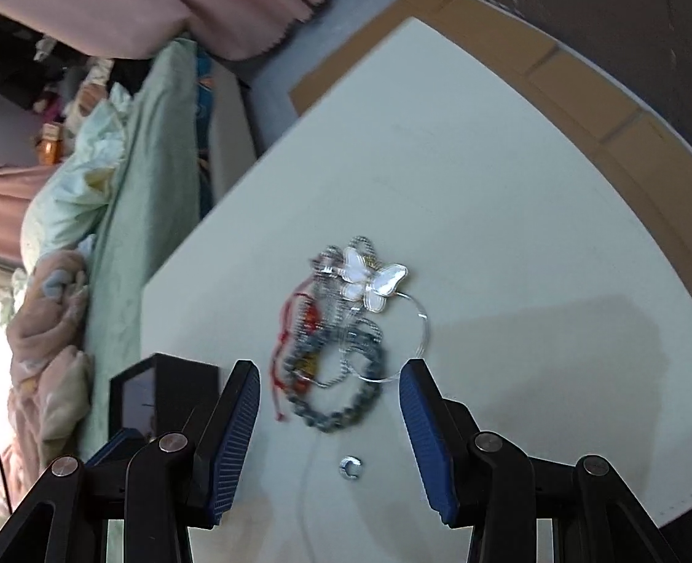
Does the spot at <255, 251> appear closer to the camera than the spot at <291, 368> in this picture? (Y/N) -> N
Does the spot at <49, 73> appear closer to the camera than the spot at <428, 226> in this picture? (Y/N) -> N
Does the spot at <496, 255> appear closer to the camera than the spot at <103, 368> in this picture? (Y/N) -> Y
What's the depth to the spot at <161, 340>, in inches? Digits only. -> 14.5
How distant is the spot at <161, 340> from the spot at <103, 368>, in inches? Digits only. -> 8.2
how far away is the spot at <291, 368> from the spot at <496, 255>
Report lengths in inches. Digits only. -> 5.6
